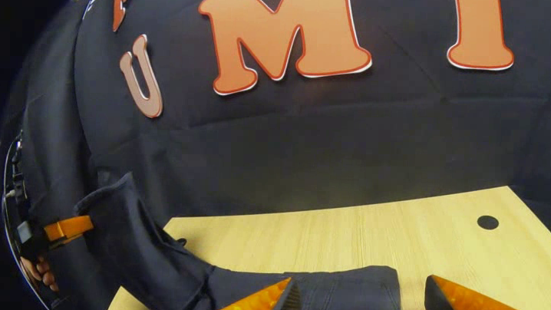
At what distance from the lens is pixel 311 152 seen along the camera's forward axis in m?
0.586

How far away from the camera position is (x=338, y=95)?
1.637 ft

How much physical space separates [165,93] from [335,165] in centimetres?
53.8

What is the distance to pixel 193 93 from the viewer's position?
61.6 centimetres

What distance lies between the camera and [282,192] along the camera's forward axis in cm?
67.3

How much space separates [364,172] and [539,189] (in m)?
0.570

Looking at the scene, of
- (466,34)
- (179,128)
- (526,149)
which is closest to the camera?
(466,34)

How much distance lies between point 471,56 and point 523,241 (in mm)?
481

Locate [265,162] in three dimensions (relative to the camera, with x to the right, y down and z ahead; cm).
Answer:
(-2.6, 2.1, 64.3)

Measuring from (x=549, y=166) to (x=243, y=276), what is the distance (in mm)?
883

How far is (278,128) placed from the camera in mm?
583

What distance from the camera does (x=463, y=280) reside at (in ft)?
0.926

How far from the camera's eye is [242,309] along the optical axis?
0.352 ft

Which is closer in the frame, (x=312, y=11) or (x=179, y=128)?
(x=312, y=11)

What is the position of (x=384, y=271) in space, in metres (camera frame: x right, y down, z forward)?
(0.178, 0.231, 0.350)

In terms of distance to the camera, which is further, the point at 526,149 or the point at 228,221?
the point at 228,221

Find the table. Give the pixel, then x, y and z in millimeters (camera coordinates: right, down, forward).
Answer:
[400,226], at (282, 189, 491)

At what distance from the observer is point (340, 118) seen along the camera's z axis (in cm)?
52.3
